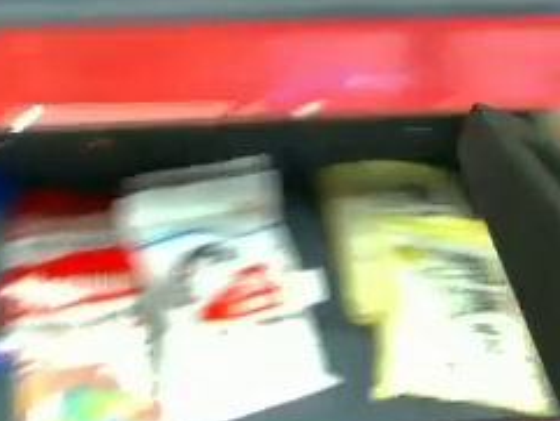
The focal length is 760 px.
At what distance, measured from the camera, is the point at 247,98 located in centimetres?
33.0

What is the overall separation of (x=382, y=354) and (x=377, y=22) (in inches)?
17.01

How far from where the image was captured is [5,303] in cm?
64.5

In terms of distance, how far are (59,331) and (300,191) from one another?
30.5 cm

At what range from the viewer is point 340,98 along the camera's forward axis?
340mm

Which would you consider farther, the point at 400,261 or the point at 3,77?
the point at 400,261

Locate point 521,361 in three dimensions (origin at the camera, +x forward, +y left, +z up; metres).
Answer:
(0.716, -0.199, -0.127)

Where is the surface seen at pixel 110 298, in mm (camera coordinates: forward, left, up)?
(649, 146, -77)

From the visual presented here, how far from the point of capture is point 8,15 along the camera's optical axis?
0.977ft

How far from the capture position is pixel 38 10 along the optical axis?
302mm

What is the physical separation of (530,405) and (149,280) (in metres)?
0.332

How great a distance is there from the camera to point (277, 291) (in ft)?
2.268

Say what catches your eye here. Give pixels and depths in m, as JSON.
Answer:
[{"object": "shelf", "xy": [117, 68], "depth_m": 0.312}]

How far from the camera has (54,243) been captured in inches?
27.43

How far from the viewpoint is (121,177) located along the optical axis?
787 millimetres

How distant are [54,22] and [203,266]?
0.406 meters
